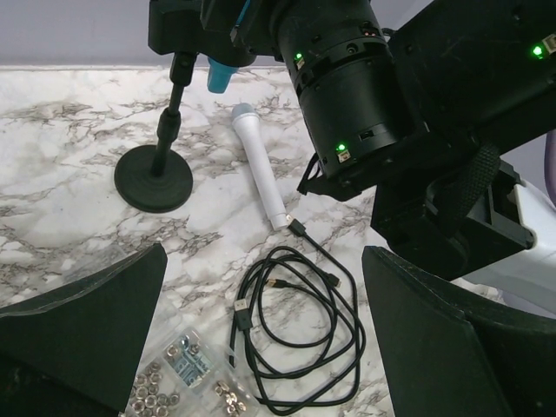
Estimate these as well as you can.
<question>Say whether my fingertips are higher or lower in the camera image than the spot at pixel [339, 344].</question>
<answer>Higher.</answer>
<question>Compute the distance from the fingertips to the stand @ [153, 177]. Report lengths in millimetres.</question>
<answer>386 mm.</answer>
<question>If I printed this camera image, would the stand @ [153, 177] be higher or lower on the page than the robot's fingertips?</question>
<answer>Higher.</answer>
